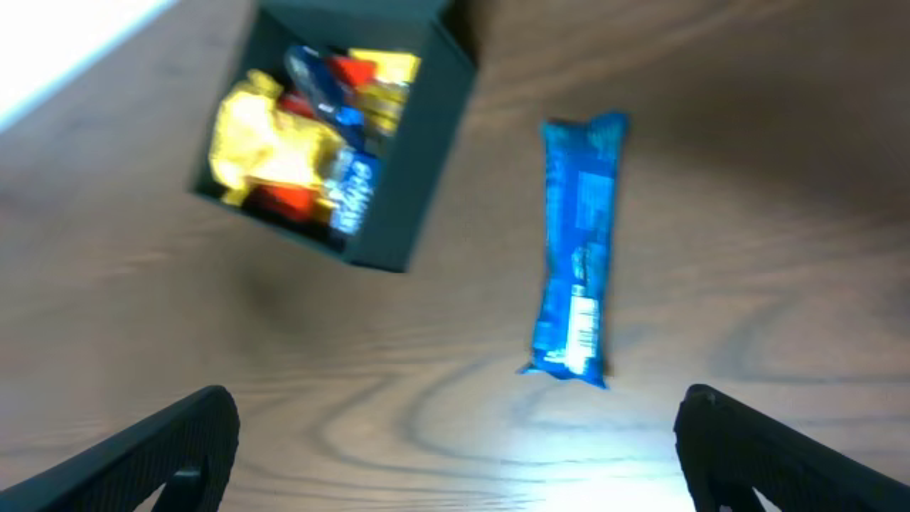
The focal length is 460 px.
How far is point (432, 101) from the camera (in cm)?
34.5
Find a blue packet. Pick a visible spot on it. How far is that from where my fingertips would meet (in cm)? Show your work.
Where the fingertips would meet: at (449, 423), depth ≈ 9.5 cm
Blue packet: at (583, 144), depth ≈ 29.9 cm
Ahead = object depth - fingertip depth = 29.9 - 9.5 = 20.4 cm
Right of the fingertips ≈ 8.6 cm
Down from the fingertips ≈ -10.6 cm
Distance = √(ahead² + right² + down²) = √(20.4² + 8.6² + (-10.6)²) = 24.5 cm
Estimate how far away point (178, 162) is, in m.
0.548
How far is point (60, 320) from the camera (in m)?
0.617
